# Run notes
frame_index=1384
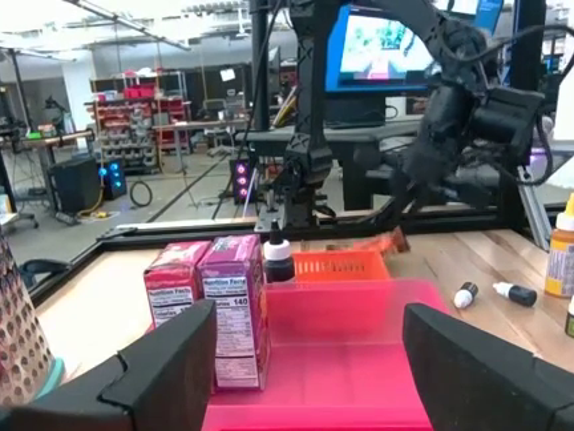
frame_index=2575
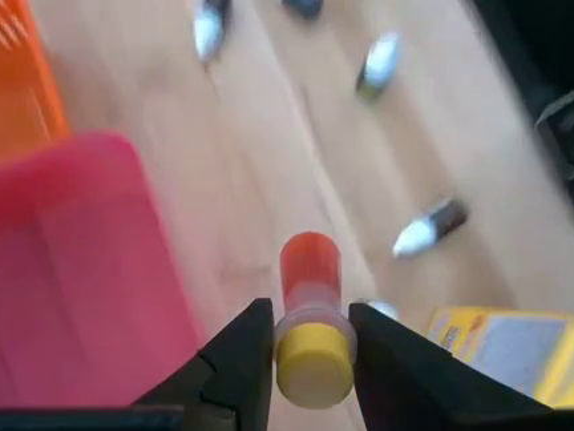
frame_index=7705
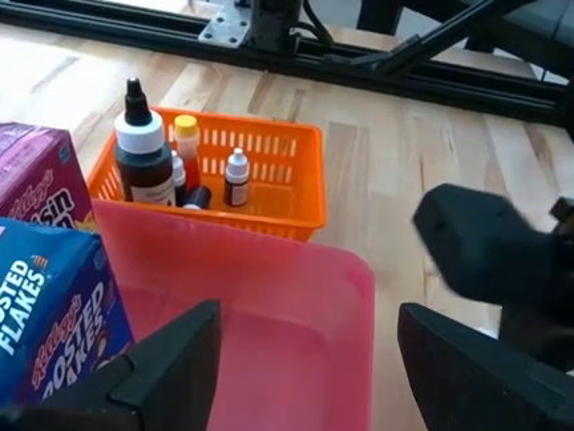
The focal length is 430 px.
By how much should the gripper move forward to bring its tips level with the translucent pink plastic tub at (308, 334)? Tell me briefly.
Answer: Looks like 14.3 cm.
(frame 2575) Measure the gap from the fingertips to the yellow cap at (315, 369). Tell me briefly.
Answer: About 2.6 cm straight-line.
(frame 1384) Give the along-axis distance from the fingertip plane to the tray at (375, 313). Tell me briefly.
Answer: The tray at (375, 313): 30.7 cm.
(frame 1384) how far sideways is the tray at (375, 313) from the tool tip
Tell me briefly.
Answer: About 9.8 cm to the right, I think.
